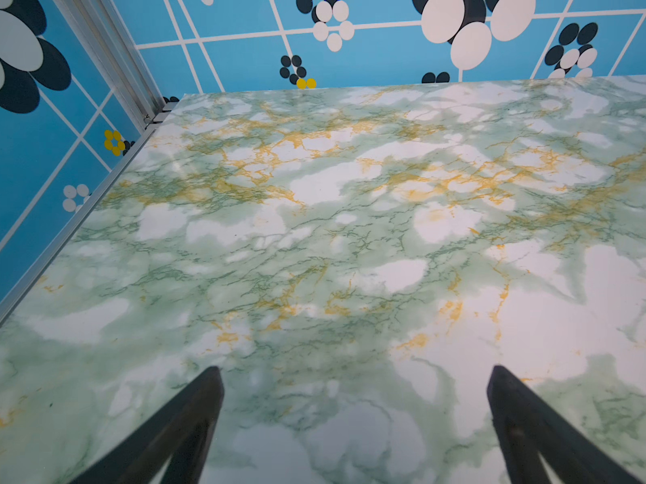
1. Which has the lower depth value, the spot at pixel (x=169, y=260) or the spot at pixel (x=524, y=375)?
The spot at pixel (x=524, y=375).
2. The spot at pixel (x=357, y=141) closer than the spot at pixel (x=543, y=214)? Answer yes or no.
No.
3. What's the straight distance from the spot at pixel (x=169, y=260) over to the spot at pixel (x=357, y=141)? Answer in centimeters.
21 cm.
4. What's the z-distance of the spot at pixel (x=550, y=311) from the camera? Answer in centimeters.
17 cm.
